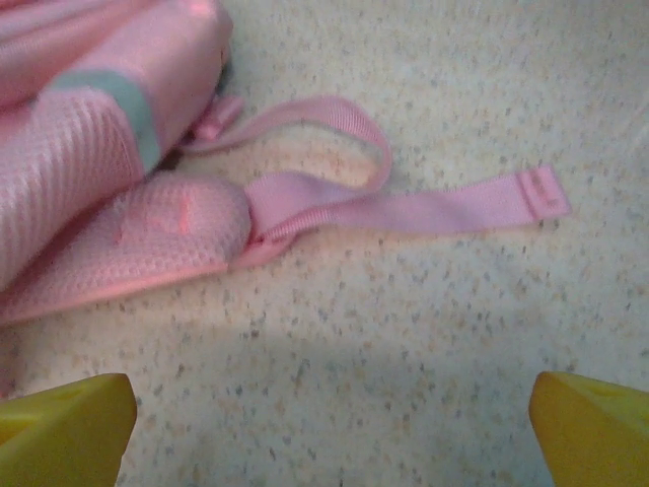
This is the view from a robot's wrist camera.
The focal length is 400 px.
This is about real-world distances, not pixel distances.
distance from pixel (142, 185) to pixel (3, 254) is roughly 2 inches
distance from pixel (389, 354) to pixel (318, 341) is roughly 1 inch
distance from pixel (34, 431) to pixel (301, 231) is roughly 5 inches
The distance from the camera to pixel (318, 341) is 6 inches.
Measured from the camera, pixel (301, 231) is 7 inches away.
